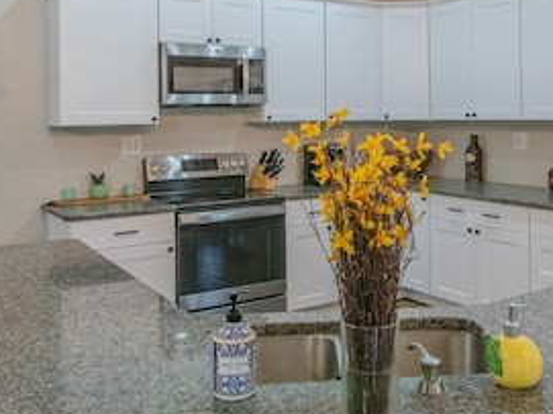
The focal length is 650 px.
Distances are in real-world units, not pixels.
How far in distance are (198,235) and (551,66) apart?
2460 mm

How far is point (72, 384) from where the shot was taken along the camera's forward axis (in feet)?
4.98

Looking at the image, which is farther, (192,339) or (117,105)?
(117,105)

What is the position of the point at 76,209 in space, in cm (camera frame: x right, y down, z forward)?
(-115, -1, 401)

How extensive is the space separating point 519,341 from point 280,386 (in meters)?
0.51

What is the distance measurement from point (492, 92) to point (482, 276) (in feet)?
4.13

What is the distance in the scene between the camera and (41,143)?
4201 millimetres

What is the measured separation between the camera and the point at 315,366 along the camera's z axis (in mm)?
1861

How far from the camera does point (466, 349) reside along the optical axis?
182cm

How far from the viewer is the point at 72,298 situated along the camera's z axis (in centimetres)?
219

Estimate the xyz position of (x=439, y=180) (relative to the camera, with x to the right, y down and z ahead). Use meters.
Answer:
(1.30, -0.22, 5.07)

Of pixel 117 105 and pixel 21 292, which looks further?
pixel 117 105

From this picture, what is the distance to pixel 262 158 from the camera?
16.1 feet

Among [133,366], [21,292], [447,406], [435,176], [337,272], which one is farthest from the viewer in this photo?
[435,176]

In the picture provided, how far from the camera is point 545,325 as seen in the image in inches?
69.2

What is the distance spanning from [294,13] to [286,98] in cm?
63

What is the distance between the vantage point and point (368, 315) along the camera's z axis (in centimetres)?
112

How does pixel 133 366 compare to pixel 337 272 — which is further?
pixel 133 366

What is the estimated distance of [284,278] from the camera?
4512 mm

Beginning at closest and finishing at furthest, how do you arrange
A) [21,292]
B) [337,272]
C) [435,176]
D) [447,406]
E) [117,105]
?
1. [337,272]
2. [447,406]
3. [21,292]
4. [117,105]
5. [435,176]

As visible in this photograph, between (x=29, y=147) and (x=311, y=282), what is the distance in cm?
201

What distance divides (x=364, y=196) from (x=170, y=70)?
132 inches

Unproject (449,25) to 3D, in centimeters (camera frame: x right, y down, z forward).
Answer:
(131, -136, 466)
